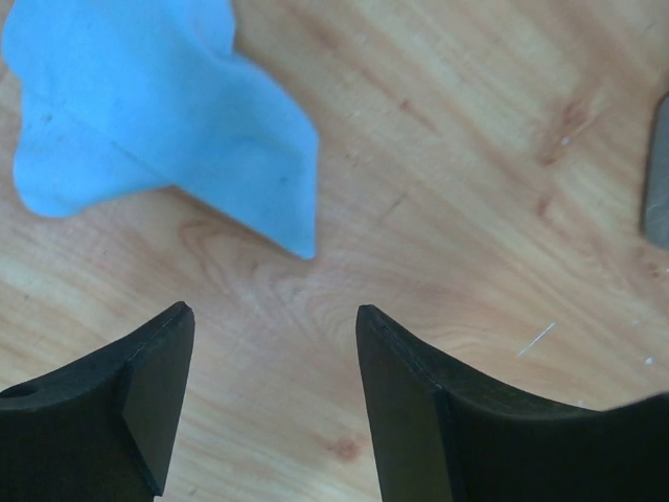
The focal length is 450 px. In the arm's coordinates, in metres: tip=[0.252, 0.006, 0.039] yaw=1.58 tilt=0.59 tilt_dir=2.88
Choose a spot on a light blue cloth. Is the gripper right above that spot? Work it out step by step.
Light blue cloth: pixel (161, 136)
Spot straight below the gripper: (263, 278)
Gap right in the picture ≈ -0.036 m
Gap up in the picture ≈ 0.054 m
Picture right, in the arm's axes = (cos(yaw), sin(yaw)) = (cos(1.58), sin(1.58)) = (-0.009, 1.000)
Picture up, in the arm's axes = (-sin(yaw), cos(yaw)) = (-1.000, -0.009)
Move = gap right × picture right + gap up × picture up = -0.036 × (-0.009, 1.000) + 0.054 × (-1.000, -0.009) = (-0.054, -0.036) m
New position = tip + move = (0.252, 0.006) + (-0.054, -0.036) = (0.198, -0.030) m
Length of the move = √((-0.054)² + (-0.036)²) = 0.065 m
Lined up (within 0.02 m)? 0.065 ≥ 0.02, so no
